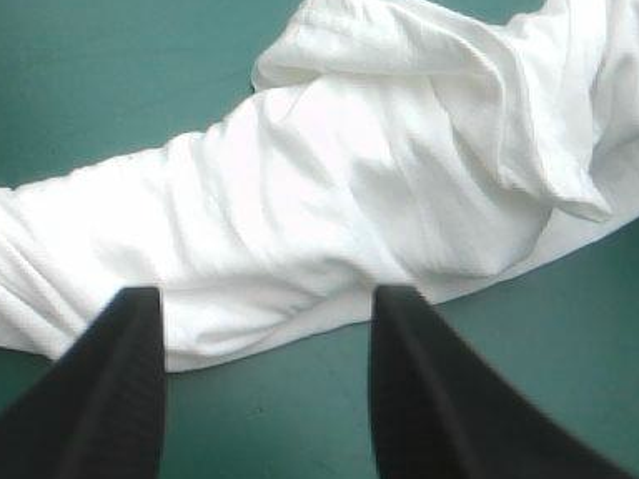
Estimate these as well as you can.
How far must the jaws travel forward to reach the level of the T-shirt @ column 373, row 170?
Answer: Only counting the approach direction, the T-shirt @ column 373, row 170 is forward of the fingertip plane by 19.7 cm.
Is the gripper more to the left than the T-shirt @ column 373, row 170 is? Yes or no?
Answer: yes
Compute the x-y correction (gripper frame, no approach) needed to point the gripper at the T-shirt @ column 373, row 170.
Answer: To line the gripper up with the T-shirt @ column 373, row 170 in its own frame, it should move 4.2 cm to the right and 5.9 cm down.
